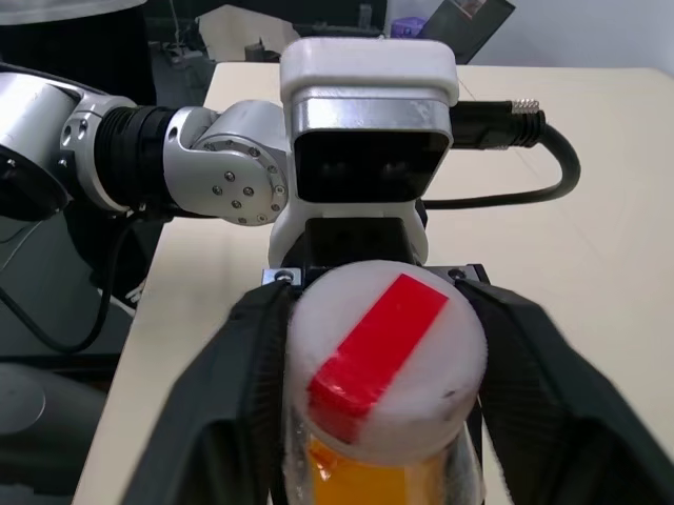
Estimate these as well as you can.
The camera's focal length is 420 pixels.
Tell me if the white cap @ (387, 344) is wider than 2 cm.

Yes

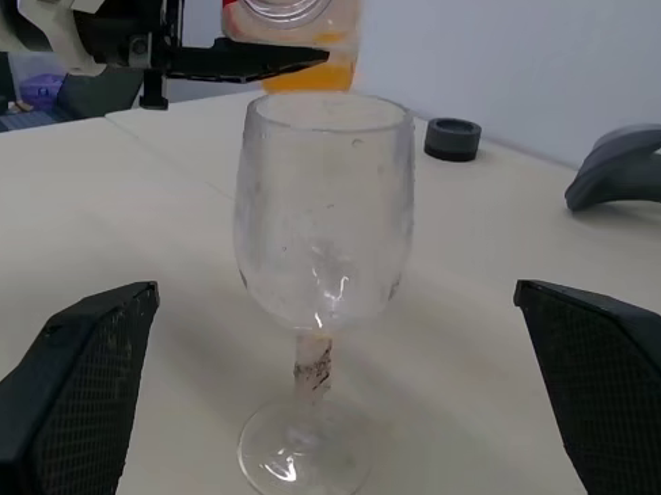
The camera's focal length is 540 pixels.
Tell me if the cap @ (451, 137) is wider than 3 cm.

Yes

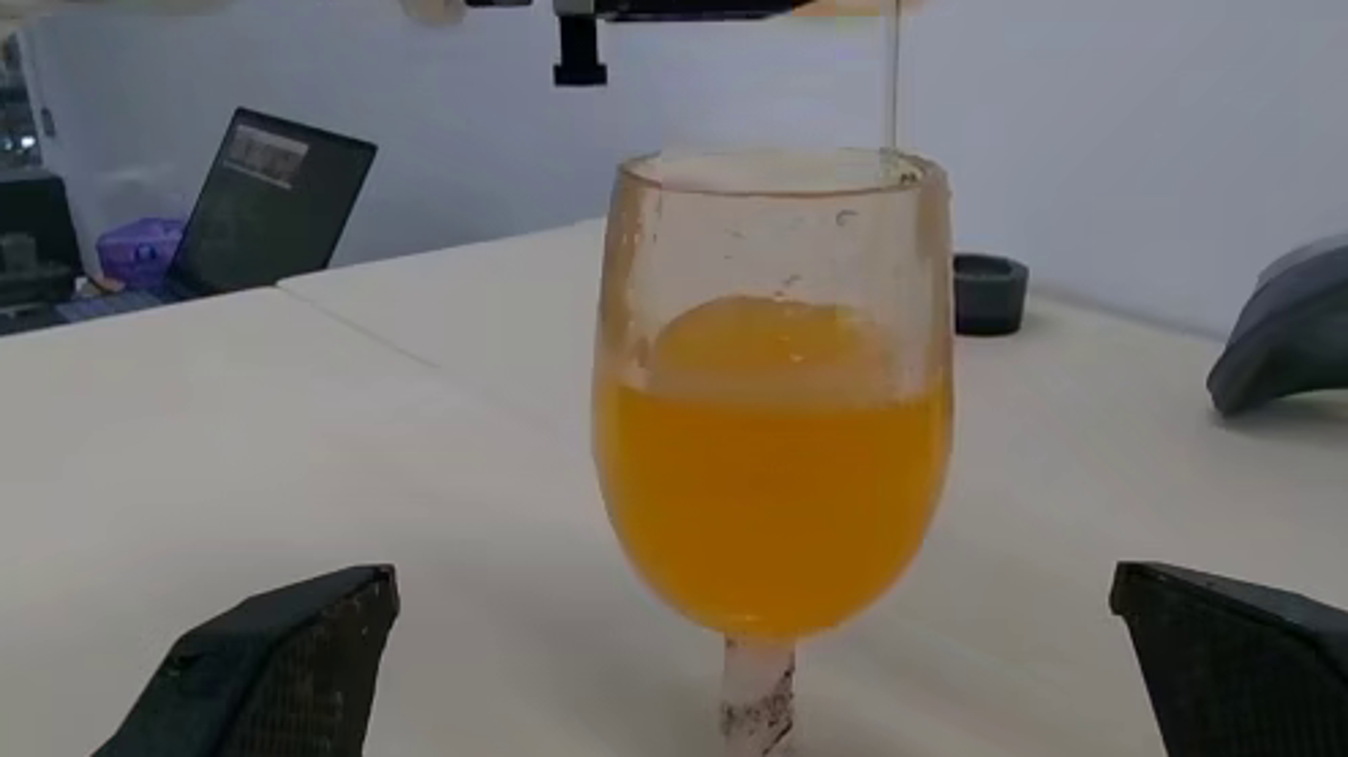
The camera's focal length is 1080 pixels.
Tell me if the drink @ (774, 469) is wider than 10 cm.

No

